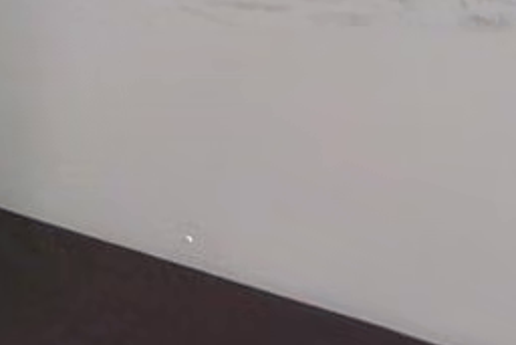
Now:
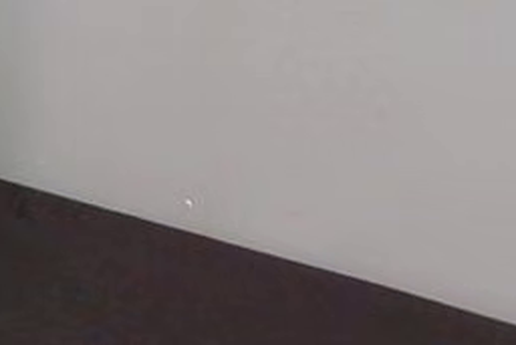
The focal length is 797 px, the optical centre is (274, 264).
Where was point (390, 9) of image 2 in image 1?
[384, 64]
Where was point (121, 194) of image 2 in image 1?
[125, 229]
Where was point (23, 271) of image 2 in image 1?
[30, 303]
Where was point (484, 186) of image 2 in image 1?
[471, 233]
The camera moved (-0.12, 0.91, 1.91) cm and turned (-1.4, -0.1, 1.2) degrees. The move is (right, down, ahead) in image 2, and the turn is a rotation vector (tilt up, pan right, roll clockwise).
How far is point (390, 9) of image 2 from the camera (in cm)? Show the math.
Match in image 1: (384, 64)
Lens distortion: small
With the camera's turn undone = (384, 64) rotated by (1.4, 0.1, -1.2) degrees = (382, 41)
Parallax in y = 41 − 9 = 32 px
Pixels from centre = 41 − 264 = -223 px
Depth = (focal length × move down − pixels from centre × move ahead) ÷ parallax = (797 × 0.91 − (-223) × 1.91) ÷ 32 = (725.27 − (-425.93)) ÷ 32 = 1151.2 ÷ 32 = 36.0 cm
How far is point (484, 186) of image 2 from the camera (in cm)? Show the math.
Match in image 1: (471, 233)
Lens distortion: small
With the camera's turn undone = (471, 233) rotated by (1.4, 0.1, -1.2) degrees = (472, 209)
Parallax in y = 209 − 186 = 23 px
Pixels from centre = 209 − 264 = -55 px
Depth = (focal length × move down − pixels from centre × move ahead) ÷ parallax = (797 × 0.91 − (-55) × 1.91) ÷ 23 = (725.27 − (-105.05)) ÷ 23 = 830.32 ÷ 23 = 36.1 cm
